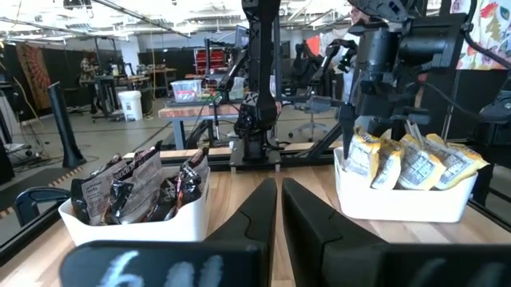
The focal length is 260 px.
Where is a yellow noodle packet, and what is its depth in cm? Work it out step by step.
Position in the image: (361, 163)
Opposite edges: (349, 151), (377, 161)
Apparent span = √((377 - 349)² + (161 - 151)²) = 30 px
Real span ≈ 4.6 cm
Distance from the camera = focal length × real span / apparent span = 260 × 4.6 / 30 = 39.9 cm
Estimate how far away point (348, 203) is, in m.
0.42
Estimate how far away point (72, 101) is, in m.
4.98
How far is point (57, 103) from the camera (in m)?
3.09
